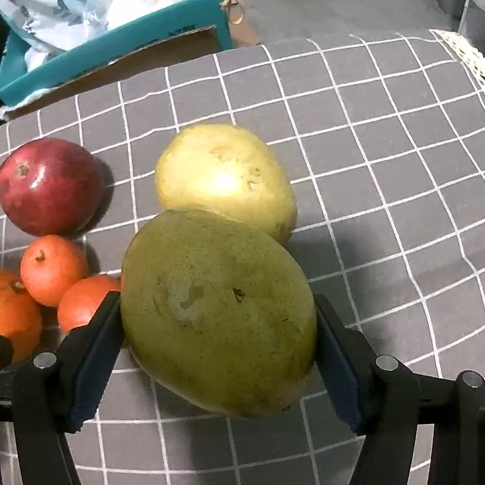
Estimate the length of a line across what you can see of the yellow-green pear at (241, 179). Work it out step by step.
True size ~ 7.1 cm
Endpoints: (161, 155), (294, 196)
Size in the image = sqrt((294 - 161)**2 + (196 - 155)**2) = 139 px
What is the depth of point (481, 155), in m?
0.166
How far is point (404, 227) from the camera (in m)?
0.173
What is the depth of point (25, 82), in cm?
35.8
